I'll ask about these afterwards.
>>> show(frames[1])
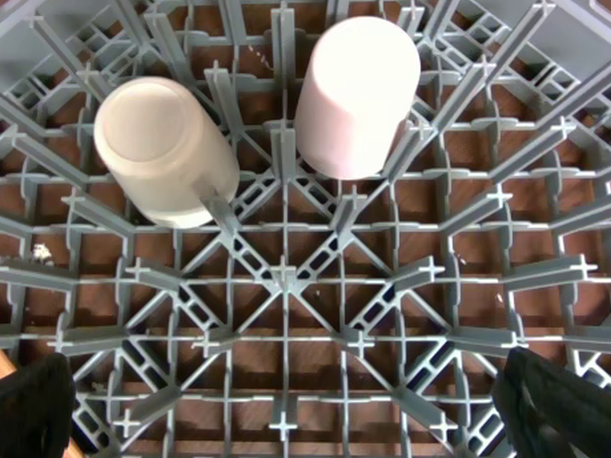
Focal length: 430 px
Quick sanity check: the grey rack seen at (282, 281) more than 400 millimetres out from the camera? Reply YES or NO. NO
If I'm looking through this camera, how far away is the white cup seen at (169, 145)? about 214 millimetres
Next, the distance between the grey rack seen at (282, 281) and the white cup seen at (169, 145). about 114 millimetres
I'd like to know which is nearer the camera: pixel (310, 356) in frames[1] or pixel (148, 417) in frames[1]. pixel (148, 417) in frames[1]
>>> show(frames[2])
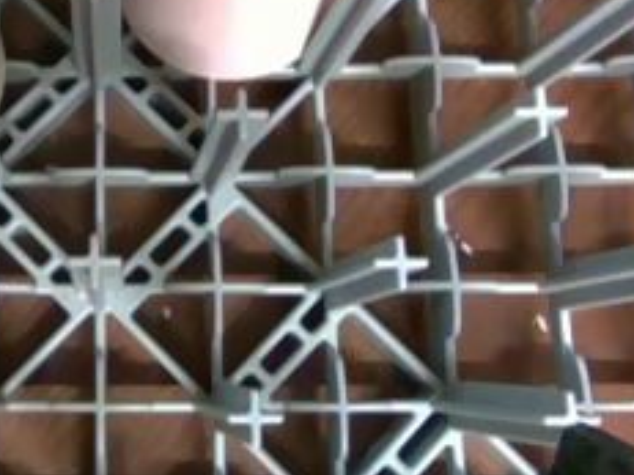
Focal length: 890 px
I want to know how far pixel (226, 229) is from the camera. about 306 millimetres
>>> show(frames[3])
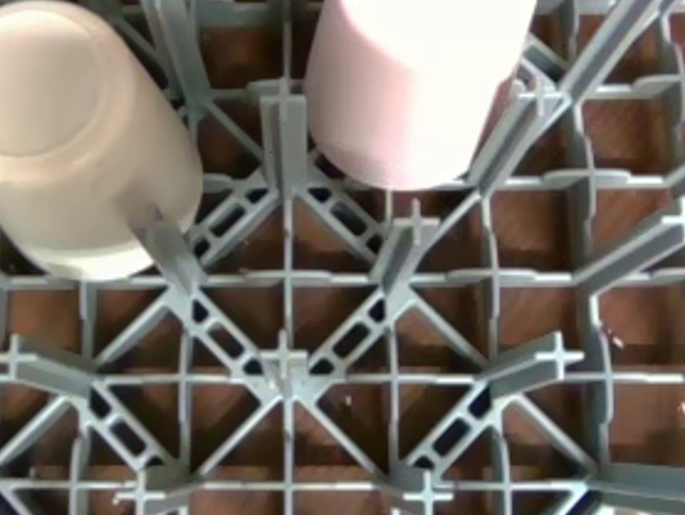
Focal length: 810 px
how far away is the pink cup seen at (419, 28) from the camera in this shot about 225 millimetres
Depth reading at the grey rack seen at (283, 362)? about 268 millimetres
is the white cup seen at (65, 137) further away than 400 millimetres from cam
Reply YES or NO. NO
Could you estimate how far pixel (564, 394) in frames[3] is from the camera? about 304 millimetres
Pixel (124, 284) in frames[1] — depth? about 290 millimetres
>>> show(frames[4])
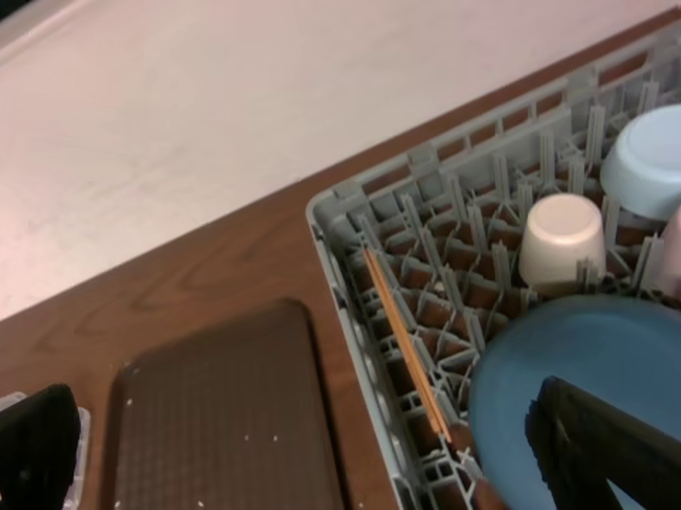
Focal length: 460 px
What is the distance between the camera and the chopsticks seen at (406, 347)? about 492 millimetres
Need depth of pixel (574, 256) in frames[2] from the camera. about 335 millimetres
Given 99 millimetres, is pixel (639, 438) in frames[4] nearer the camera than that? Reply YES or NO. YES
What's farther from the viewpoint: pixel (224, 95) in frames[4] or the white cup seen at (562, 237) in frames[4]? pixel (224, 95) in frames[4]
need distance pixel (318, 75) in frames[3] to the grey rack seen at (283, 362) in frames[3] about 96 millimetres
